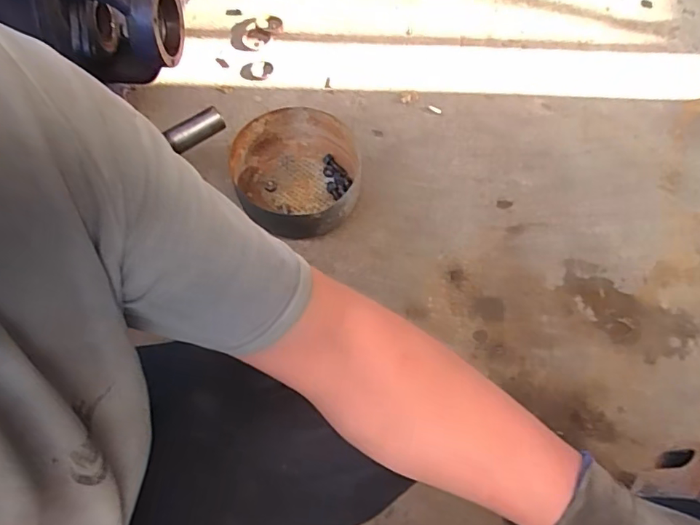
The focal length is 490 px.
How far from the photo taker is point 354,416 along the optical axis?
366 millimetres

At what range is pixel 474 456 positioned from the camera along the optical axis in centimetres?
34.1

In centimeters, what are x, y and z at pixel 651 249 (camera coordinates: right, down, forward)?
(61.2, -2.7, 100.0)

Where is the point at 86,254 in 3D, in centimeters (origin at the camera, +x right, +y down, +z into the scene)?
(-13.1, -0.4, 24.5)

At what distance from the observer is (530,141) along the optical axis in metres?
1.11

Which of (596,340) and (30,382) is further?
(596,340)

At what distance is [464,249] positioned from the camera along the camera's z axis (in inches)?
39.26

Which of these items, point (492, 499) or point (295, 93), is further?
point (295, 93)

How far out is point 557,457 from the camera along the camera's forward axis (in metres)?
0.34

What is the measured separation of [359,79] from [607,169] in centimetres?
61.9

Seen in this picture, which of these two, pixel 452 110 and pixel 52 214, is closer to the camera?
pixel 52 214

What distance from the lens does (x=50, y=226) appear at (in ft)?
0.74

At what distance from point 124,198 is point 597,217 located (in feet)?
3.29

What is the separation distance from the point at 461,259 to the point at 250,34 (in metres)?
0.78

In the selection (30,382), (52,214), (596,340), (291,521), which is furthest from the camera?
(596,340)

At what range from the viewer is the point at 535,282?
0.97 m

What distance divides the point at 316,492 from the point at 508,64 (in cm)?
114.0

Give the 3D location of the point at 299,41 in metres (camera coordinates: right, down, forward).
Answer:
(-0.125, -0.546, 1.215)

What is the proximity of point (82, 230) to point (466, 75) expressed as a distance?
3.820 feet

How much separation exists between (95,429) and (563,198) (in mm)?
992

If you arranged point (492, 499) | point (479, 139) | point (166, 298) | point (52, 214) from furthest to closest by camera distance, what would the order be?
point (479, 139) → point (492, 499) → point (166, 298) → point (52, 214)

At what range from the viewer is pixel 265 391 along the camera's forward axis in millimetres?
427

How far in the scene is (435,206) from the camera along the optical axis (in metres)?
1.04
